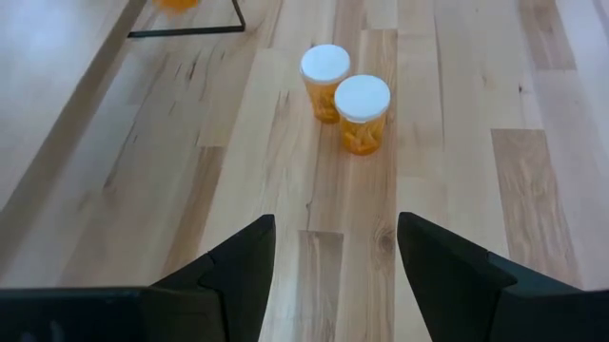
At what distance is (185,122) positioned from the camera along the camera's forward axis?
359 mm

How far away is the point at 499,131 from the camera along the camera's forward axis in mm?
292

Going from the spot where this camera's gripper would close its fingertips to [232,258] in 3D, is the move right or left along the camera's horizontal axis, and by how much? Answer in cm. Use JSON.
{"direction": "left", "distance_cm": 2.7}

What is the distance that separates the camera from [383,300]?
9.49 inches

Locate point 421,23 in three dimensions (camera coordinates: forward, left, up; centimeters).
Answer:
(37.5, -13.9, 18.6)

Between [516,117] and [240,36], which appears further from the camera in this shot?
[240,36]

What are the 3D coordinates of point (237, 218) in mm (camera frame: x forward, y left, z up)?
(293, 67, -41)

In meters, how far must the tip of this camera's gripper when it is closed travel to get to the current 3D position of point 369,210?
0.173

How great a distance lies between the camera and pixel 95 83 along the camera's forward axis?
0.199 meters

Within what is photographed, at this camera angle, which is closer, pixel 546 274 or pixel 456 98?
pixel 546 274

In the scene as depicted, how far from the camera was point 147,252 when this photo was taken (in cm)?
29.1

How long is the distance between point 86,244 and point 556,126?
46.9 cm

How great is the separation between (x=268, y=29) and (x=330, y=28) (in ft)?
0.275

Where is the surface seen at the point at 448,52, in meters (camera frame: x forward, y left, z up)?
(0.347, -0.160, 0.139)

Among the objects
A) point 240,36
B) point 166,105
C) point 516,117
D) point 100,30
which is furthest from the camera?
point 240,36

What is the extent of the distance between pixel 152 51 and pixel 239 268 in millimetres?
455

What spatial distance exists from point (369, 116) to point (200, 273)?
205 mm

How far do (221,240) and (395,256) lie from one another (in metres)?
0.156

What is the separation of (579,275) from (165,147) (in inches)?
15.61

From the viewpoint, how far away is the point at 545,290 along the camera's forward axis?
0.056 metres

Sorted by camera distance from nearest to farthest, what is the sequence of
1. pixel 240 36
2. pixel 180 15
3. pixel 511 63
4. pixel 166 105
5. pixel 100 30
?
pixel 100 30
pixel 511 63
pixel 166 105
pixel 240 36
pixel 180 15

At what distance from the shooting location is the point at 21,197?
0.160 m

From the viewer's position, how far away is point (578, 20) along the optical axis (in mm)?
340

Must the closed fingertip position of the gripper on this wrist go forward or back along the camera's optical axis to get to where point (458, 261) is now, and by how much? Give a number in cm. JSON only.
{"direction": "back", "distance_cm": 3.9}

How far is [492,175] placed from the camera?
0.898 ft

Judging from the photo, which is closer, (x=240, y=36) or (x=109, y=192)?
(x=109, y=192)

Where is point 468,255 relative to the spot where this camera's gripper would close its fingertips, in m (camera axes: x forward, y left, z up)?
(-0.038, -0.028, 0.000)
